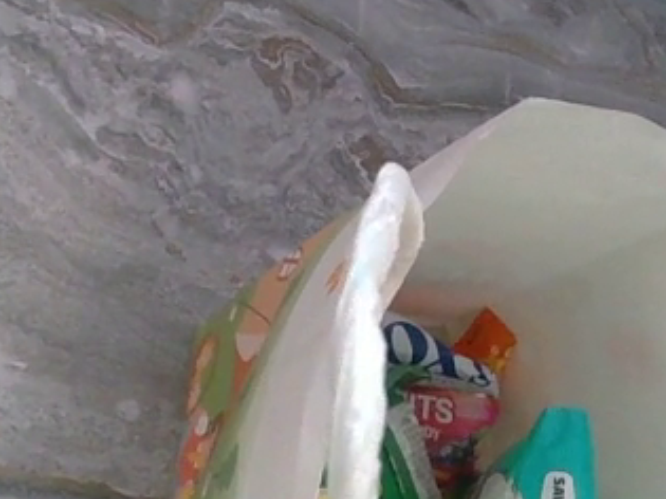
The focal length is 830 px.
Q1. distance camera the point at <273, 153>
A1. 18.0 inches

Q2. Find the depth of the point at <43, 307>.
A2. 15.0 inches

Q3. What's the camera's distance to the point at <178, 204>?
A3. 16.7 inches

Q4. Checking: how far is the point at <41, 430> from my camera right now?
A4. 14.2 inches

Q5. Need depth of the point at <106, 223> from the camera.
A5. 16.0 inches

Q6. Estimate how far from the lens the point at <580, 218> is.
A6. 10.4 inches

